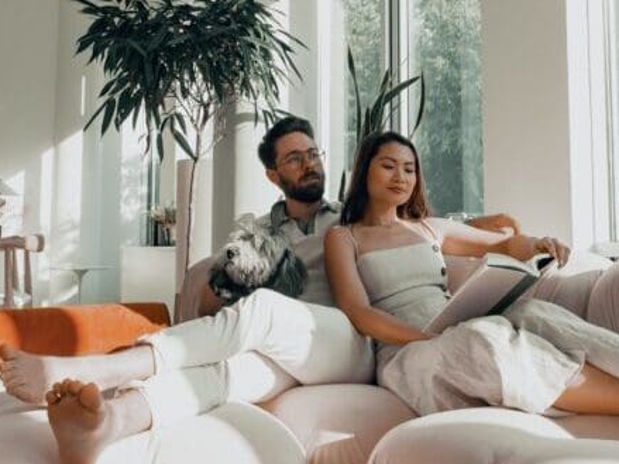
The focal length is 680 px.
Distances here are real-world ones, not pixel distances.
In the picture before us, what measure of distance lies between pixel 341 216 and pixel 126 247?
12.1 ft

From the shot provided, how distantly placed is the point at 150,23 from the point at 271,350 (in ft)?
6.22

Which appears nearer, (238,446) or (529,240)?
(238,446)

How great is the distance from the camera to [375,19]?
414 cm

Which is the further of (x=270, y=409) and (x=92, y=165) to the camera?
(x=92, y=165)

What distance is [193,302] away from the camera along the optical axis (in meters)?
2.07

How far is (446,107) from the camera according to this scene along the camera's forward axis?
11.5 ft

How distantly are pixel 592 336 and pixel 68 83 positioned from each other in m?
5.69

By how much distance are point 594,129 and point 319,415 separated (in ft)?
5.78

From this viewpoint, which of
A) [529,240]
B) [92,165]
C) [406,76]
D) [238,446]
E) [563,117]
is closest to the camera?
[238,446]

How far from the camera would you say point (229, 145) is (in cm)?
371

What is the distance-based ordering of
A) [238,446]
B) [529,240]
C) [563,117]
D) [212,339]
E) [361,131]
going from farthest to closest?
[361,131] > [563,117] > [529,240] > [212,339] > [238,446]

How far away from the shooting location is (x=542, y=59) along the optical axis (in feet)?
8.66

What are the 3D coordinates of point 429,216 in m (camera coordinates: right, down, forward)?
(0.40, -0.05, 2.30)

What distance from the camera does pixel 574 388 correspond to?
144 centimetres

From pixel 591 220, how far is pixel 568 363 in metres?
1.33

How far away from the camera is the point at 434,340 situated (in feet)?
5.24

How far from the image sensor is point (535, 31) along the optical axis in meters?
2.66

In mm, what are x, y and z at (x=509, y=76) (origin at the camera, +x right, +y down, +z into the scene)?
(796, -617, 2724)

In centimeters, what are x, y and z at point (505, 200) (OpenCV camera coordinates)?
(78, -12, 274)

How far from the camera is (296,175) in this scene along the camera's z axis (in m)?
2.31

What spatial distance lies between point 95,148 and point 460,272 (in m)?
4.76

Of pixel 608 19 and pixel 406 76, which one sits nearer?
pixel 608 19
